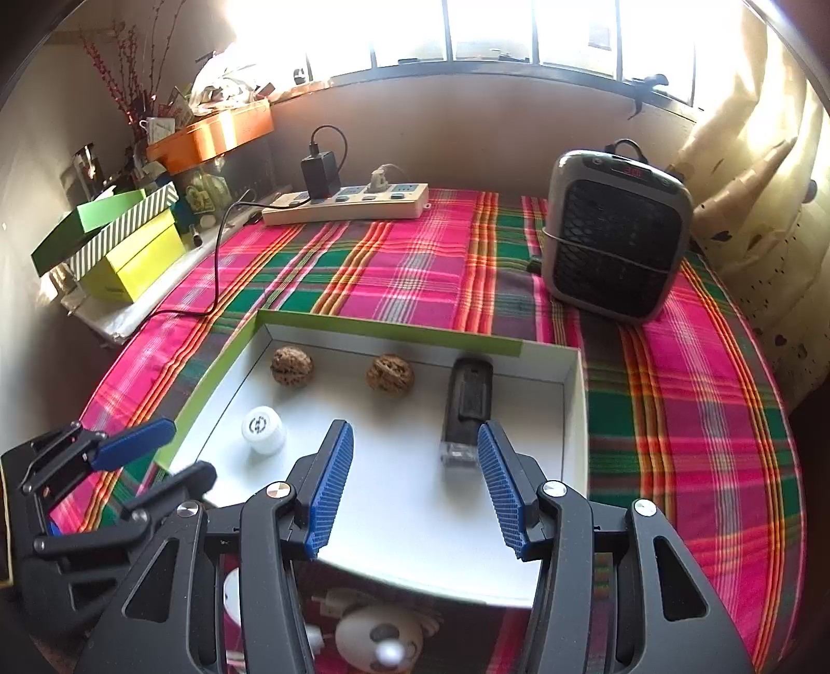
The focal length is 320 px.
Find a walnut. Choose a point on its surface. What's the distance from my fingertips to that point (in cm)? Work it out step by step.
Where the fingertips would meet: pixel (415, 435), depth: about 12.9 cm
Walnut: pixel (390, 375), depth: about 19.3 cm
Ahead = object depth - fingertip depth = 19.3 - 12.9 = 6.4 cm
Right of the fingertips: about -1.5 cm
Down from the fingertips: about -2.0 cm
Total distance = sqrt(ahead^2 + right^2 + down^2) = sqrt(6.4^2 + (-1.5)^2 + (-2.0)^2) = 6.9 cm
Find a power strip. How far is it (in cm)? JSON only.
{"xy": [404, 199], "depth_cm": 37.9}
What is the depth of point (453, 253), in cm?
32.8
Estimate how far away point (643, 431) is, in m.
0.170
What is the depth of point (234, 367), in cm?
21.7
